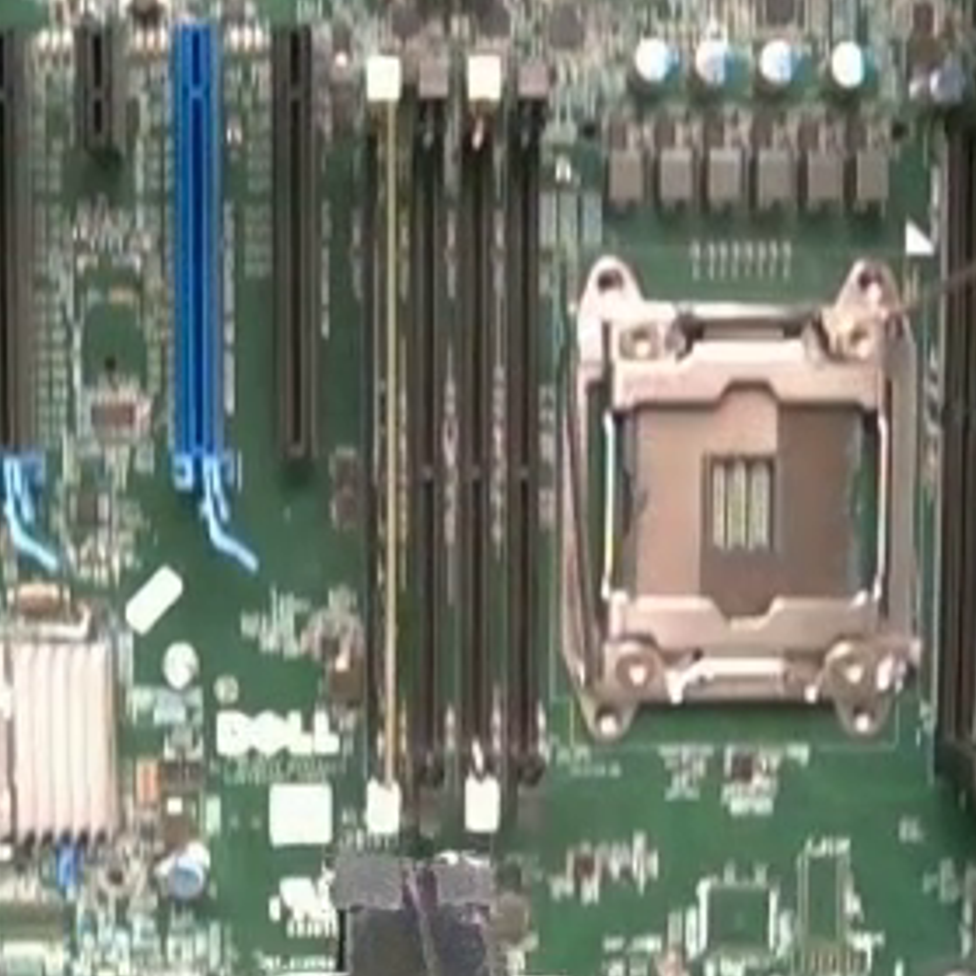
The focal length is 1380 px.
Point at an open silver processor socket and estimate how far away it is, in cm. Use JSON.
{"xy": [743, 484], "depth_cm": 29.5}
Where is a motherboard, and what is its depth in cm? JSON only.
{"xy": [78, 918], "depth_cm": 30.3}
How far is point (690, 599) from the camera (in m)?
0.29
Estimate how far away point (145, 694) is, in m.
0.30
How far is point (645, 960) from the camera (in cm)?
30.3
